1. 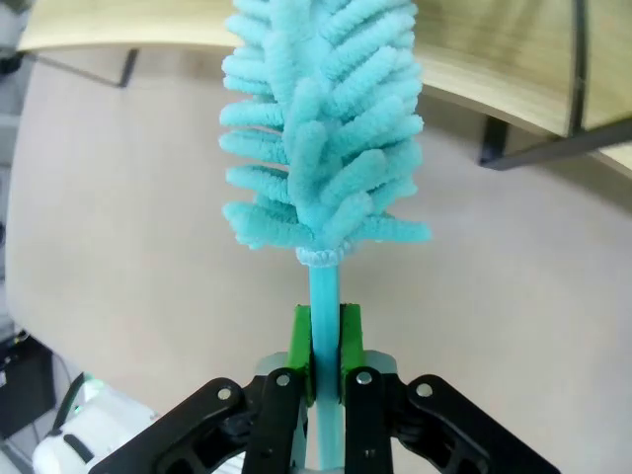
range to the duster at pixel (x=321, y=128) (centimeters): 9.0
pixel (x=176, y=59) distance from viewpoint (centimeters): 33.2
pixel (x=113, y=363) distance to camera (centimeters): 40.7
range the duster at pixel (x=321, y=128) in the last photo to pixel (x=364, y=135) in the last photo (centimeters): 1.3
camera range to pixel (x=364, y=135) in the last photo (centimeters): 9.5
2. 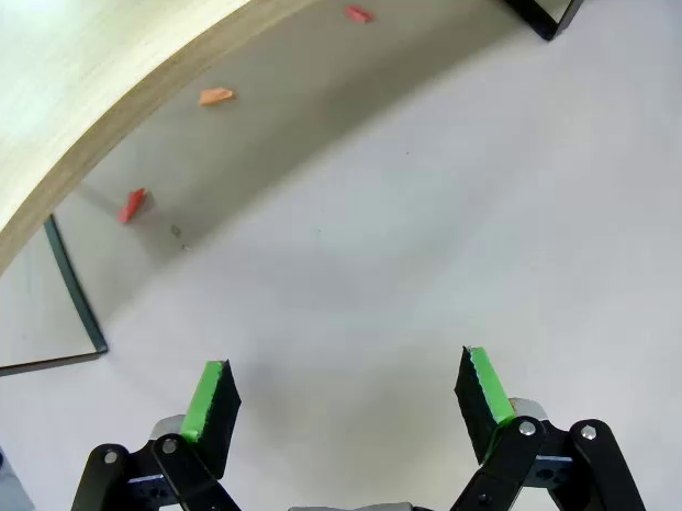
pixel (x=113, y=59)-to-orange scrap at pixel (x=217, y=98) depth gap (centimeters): 16.5
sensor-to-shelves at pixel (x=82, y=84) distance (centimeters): 9.5
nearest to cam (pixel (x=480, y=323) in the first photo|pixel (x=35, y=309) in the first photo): pixel (x=480, y=323) in the first photo
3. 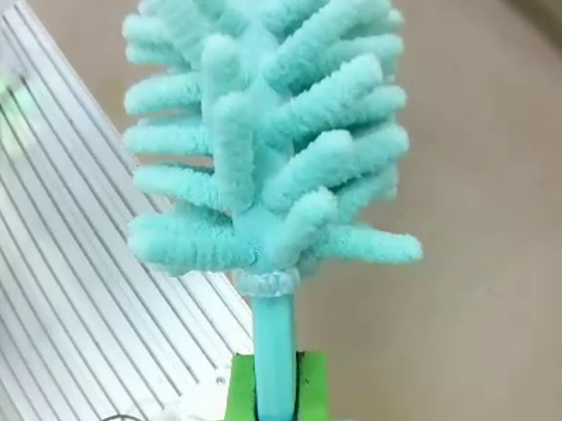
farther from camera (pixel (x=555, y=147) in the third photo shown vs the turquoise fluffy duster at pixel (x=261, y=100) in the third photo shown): pixel (x=555, y=147) in the third photo shown
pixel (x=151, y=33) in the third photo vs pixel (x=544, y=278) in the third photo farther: pixel (x=544, y=278) in the third photo
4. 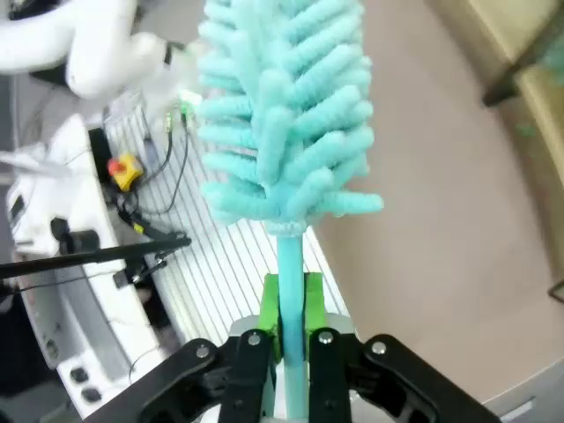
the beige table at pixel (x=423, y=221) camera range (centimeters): 52.4
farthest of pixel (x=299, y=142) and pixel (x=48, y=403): pixel (x=48, y=403)
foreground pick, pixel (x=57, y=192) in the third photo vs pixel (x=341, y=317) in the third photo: pixel (x=341, y=317) in the third photo
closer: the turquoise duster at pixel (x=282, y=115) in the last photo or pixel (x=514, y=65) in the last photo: turquoise duster at pixel (x=282, y=115) in the last photo
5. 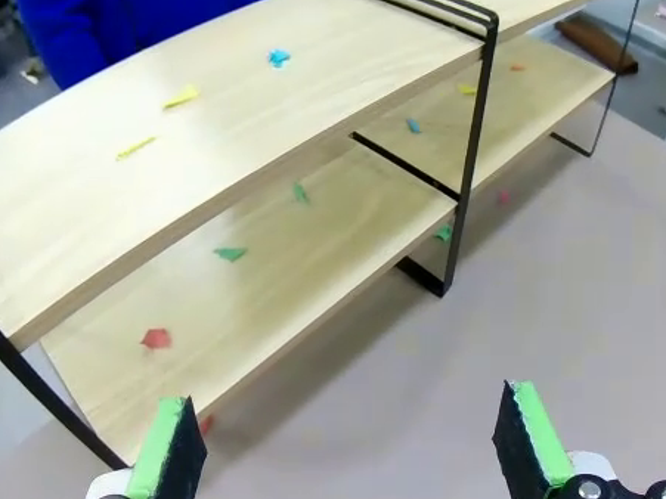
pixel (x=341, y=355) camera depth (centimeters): 60.4
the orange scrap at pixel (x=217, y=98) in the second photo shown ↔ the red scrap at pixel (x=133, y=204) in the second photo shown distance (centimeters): 9.7
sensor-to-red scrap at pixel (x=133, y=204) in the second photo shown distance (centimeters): 26.1
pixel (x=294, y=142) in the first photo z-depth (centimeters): 9.4
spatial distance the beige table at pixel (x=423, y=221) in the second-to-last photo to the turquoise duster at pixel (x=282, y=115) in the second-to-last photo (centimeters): 50.3
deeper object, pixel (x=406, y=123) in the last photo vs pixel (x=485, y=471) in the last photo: pixel (x=406, y=123) in the last photo
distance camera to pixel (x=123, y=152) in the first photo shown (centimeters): 35.9
